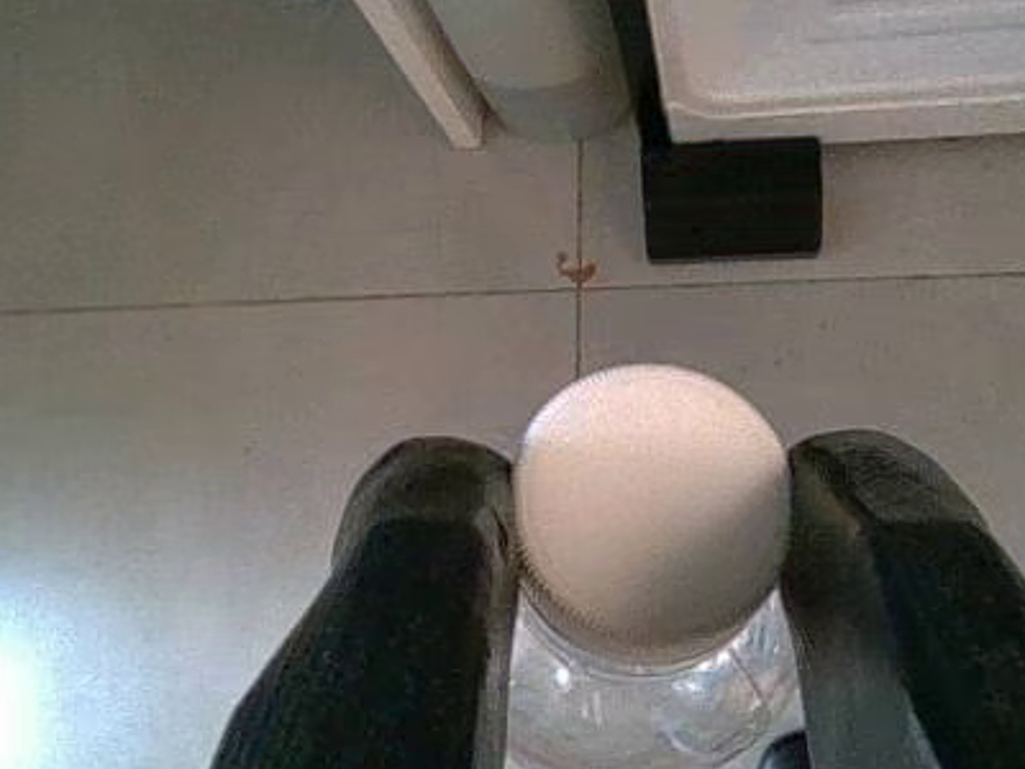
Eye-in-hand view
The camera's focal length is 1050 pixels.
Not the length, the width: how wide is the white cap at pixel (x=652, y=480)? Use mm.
Around 24 millimeters across.

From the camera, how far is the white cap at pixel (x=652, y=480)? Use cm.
Looks like 9.3 centimeters.

